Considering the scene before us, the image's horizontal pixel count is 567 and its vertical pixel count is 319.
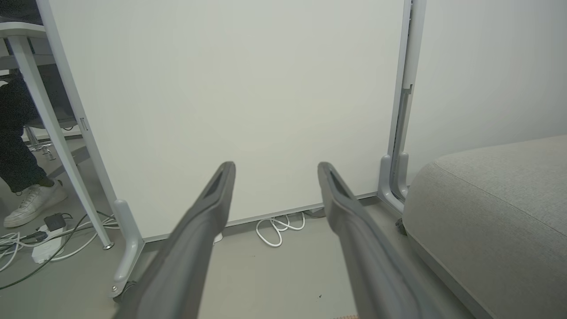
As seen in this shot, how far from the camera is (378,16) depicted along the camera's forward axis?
64.8 cm

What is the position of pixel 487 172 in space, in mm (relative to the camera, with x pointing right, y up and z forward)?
(452, -43, 465)

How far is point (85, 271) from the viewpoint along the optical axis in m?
0.717

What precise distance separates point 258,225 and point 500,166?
0.758 meters

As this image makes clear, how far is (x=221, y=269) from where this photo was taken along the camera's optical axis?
2.293 feet

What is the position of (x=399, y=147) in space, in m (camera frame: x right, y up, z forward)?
(0.455, 0.021, 0.847)

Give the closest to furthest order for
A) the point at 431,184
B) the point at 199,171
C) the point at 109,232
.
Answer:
the point at 431,184 < the point at 199,171 < the point at 109,232

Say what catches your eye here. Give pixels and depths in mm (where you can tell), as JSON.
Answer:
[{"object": "seat", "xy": [496, 213], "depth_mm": 396}, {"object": "white partition", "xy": [247, 88], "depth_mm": 643}, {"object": "coiled white cable", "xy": [277, 228]}]

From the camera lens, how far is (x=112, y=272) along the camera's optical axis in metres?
0.713

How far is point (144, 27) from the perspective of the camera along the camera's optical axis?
1.751ft

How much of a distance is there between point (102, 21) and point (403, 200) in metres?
1.124

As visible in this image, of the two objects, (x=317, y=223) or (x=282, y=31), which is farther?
(x=317, y=223)

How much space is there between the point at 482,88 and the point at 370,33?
0.556 m

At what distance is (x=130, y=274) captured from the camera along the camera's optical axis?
633 millimetres

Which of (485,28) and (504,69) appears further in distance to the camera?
(504,69)

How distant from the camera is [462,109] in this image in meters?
0.842

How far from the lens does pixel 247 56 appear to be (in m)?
0.610

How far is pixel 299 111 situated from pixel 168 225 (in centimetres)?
59.5
